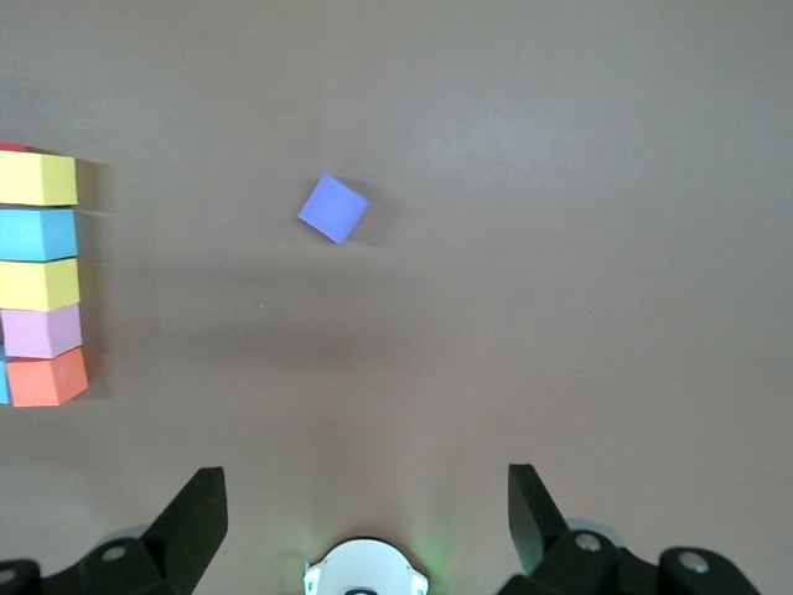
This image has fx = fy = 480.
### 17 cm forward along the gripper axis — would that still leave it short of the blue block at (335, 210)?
yes

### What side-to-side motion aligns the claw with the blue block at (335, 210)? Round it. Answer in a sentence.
The sideways correction needed to align the end effector with the blue block at (335, 210) is 6 cm left.

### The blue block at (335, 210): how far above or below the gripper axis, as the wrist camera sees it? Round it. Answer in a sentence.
The vertical component of the blue block at (335, 210)'s offset from the gripper axis, in the wrist image, is 12 cm up.

